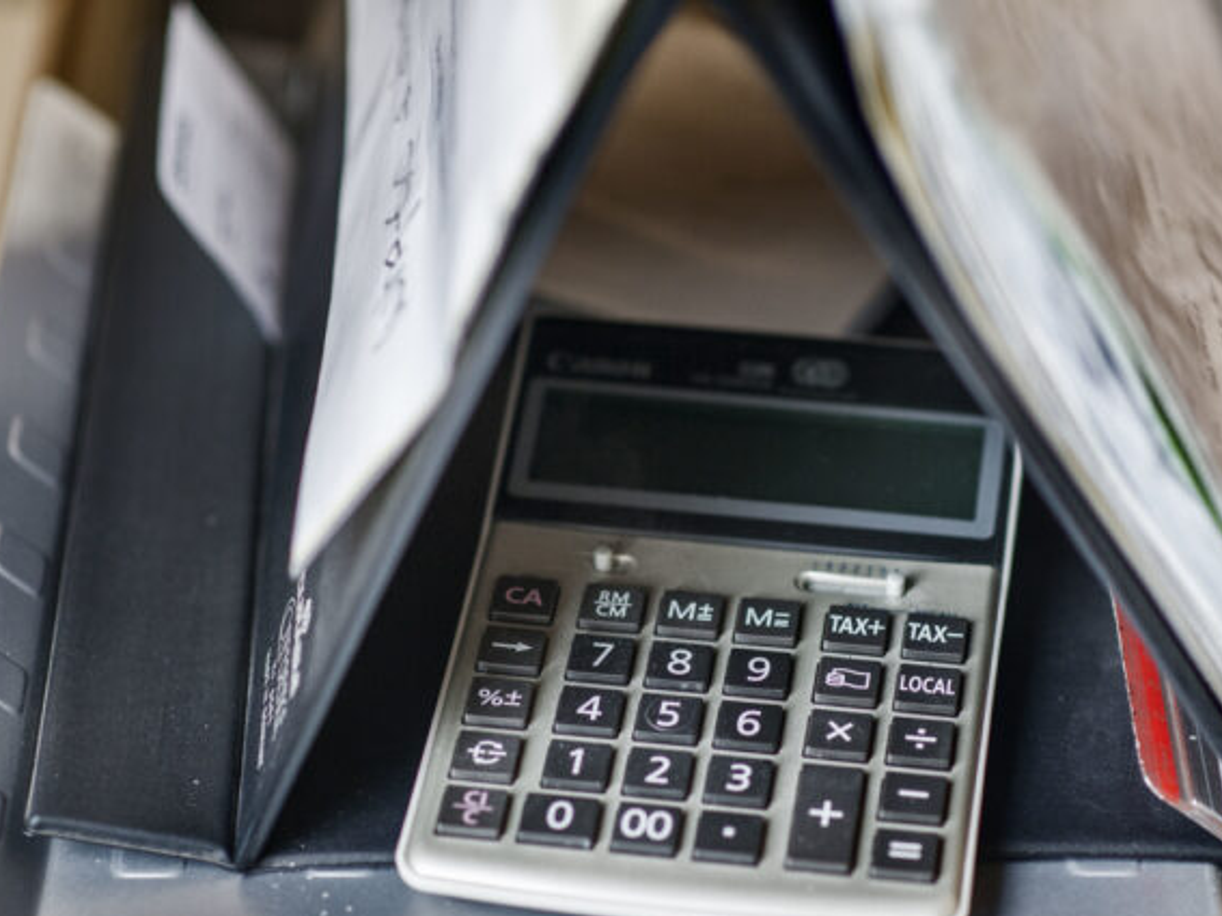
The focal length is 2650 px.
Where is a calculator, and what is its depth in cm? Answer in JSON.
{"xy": [725, 639], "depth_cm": 59.8}
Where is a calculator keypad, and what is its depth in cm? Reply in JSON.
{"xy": [710, 731], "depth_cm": 58.4}
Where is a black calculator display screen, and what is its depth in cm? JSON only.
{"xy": [757, 458], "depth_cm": 63.5}
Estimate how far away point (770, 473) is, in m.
0.633
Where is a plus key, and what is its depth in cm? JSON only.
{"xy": [826, 820], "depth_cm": 56.7}
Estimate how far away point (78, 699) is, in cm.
60.5
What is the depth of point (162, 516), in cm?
65.6
